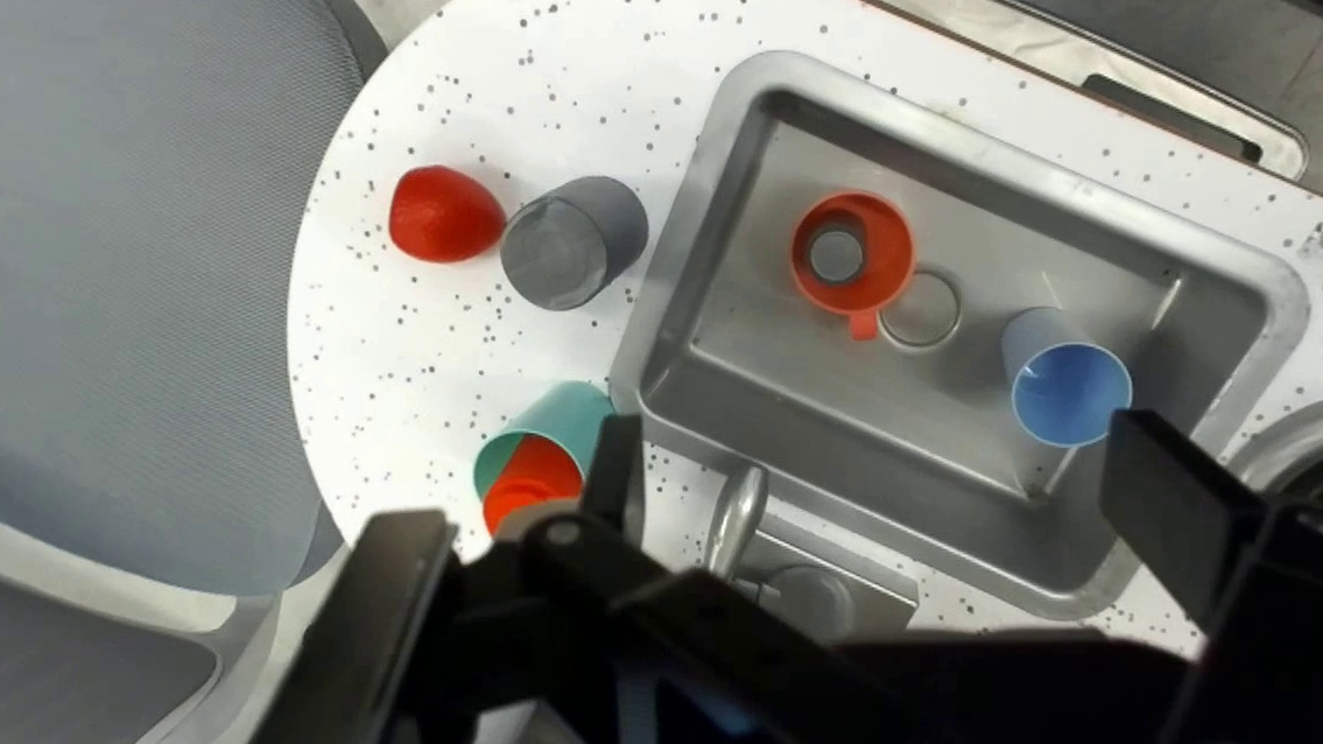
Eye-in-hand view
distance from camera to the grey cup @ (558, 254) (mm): 326
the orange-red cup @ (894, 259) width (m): 0.054
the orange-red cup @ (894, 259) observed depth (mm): 379
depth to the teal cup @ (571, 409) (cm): 37.4
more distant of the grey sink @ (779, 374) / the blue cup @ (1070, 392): grey sink
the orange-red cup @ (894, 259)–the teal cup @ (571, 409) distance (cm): 15.7
